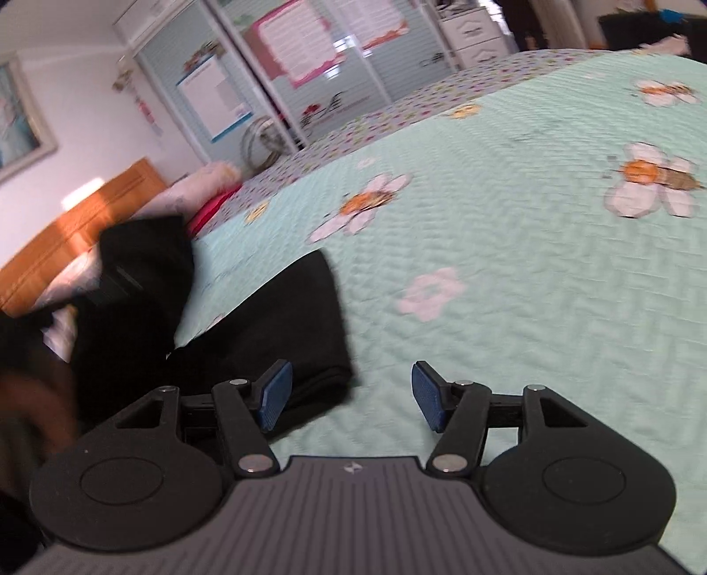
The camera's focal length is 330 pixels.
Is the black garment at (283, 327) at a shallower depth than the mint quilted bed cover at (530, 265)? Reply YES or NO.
NO.
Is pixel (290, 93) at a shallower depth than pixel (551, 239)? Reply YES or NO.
NO.
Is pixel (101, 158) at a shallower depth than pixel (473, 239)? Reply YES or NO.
NO.
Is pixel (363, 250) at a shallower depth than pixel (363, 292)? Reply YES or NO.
NO.
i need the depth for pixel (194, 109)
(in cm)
207.4cm.
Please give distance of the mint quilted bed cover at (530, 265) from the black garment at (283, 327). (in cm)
19.5cm.
